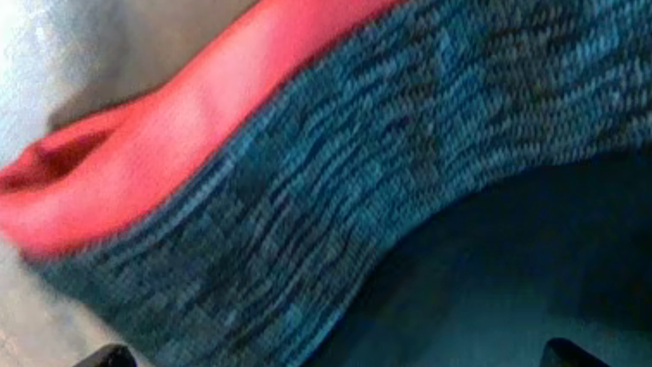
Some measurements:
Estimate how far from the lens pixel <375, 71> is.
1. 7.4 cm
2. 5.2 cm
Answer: 1.
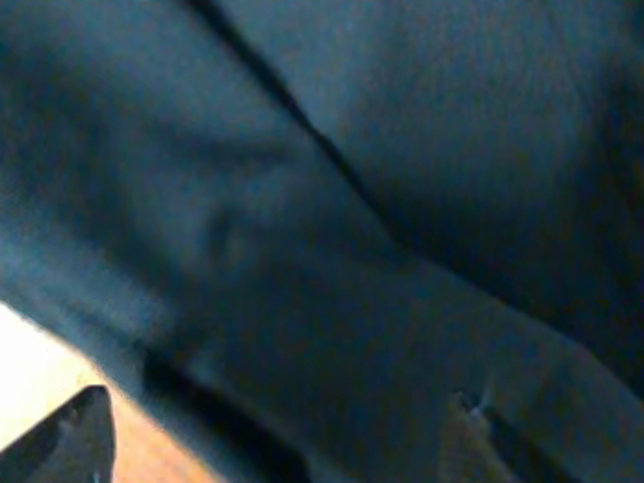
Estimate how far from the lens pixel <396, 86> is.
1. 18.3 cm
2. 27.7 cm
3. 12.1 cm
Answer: 3.
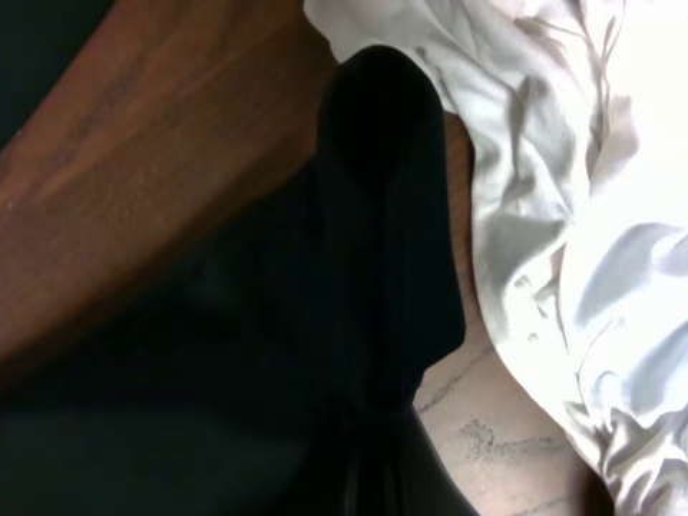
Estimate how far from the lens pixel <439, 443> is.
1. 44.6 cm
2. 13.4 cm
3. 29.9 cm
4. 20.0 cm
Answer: 4.
